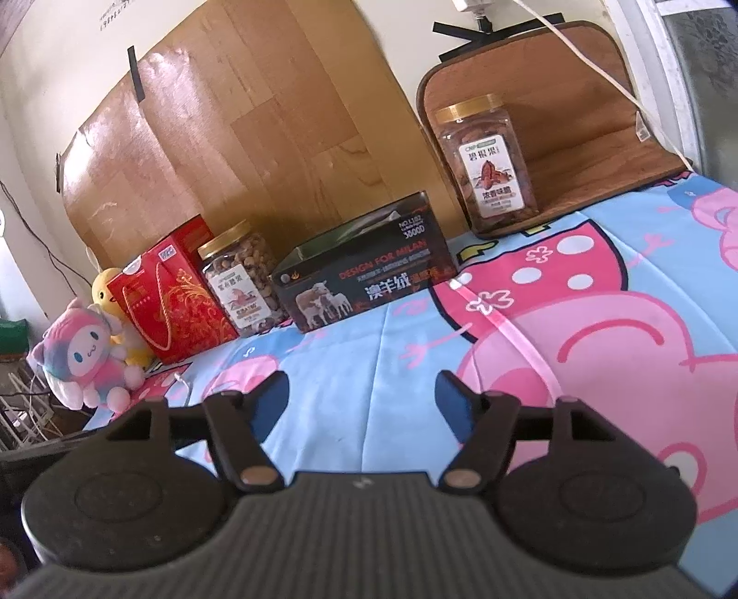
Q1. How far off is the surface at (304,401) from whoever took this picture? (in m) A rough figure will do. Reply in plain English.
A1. That's 0.28 meters.

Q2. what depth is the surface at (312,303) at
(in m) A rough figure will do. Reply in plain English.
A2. It's 0.38 meters away.

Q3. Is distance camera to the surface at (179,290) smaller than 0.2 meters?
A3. no

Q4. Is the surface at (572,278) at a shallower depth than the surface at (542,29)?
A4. yes

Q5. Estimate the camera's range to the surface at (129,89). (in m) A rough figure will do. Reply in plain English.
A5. It's about 0.43 meters away.

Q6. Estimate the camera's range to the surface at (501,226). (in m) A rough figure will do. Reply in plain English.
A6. The camera is 0.39 meters from the surface at (501,226).

